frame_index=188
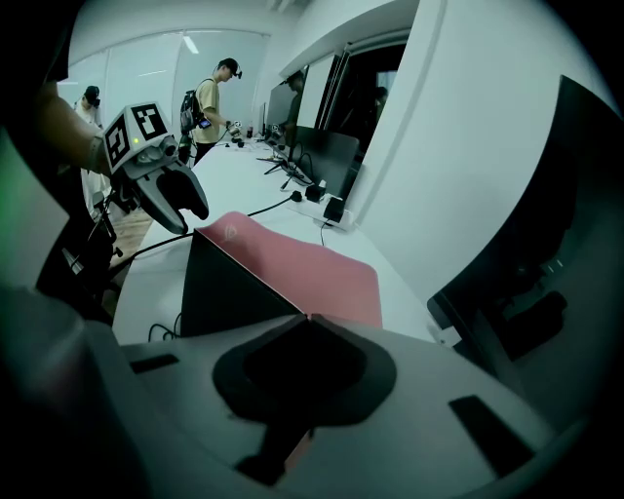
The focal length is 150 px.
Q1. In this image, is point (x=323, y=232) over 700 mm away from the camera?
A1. no

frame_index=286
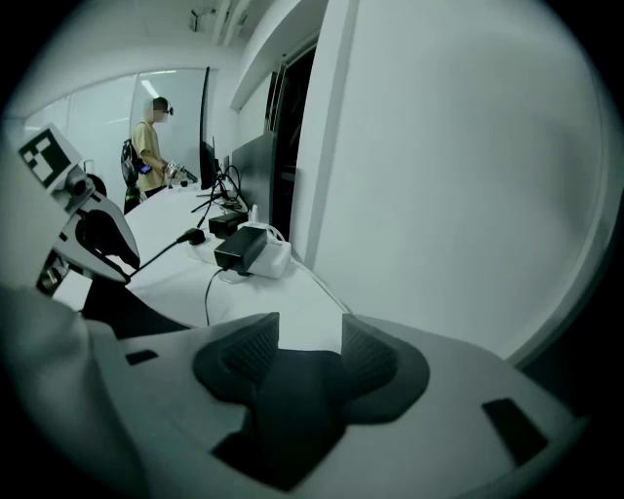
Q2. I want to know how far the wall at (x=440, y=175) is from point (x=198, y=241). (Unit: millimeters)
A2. 406 mm

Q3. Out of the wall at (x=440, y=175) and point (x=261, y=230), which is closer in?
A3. the wall at (x=440, y=175)

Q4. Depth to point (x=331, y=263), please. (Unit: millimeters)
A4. 346 mm

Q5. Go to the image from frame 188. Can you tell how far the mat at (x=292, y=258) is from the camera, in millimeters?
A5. 303 mm

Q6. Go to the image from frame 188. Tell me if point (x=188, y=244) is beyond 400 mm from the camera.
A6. no

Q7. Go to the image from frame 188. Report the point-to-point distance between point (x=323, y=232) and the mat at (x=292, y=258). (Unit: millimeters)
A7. 145 mm

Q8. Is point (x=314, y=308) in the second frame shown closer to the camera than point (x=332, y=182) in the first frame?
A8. yes

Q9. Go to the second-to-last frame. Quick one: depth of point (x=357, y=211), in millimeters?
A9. 555 mm

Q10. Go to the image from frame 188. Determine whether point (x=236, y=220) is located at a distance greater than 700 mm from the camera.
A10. no

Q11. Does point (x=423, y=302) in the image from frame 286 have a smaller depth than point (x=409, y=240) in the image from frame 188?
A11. yes

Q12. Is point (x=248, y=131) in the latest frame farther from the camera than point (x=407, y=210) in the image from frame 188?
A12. yes

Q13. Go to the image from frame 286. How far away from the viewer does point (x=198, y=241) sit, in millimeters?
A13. 249 mm

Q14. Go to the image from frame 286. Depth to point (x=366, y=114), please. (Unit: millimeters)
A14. 195 mm

